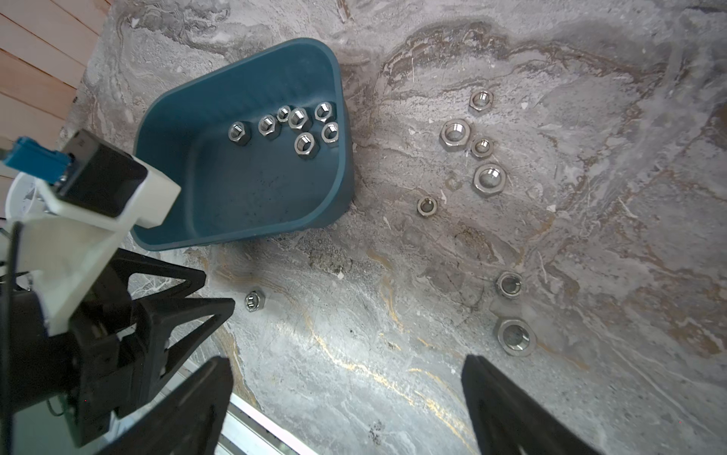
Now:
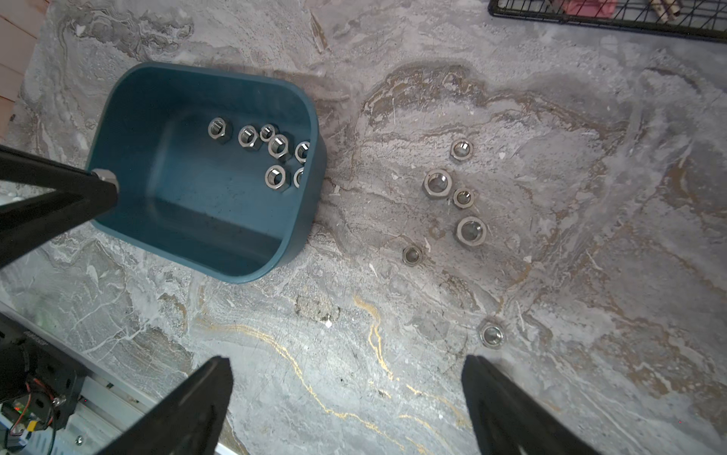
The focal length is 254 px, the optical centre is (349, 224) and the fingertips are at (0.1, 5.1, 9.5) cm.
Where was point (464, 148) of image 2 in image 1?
[484, 99]
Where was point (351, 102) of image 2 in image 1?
[371, 64]
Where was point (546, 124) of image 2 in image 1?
[573, 71]
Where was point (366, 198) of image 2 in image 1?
[382, 154]
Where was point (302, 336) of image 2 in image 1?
[314, 287]
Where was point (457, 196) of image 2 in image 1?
[475, 146]
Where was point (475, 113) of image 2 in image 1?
[496, 66]
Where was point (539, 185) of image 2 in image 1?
[565, 133]
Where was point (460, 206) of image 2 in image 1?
[478, 155]
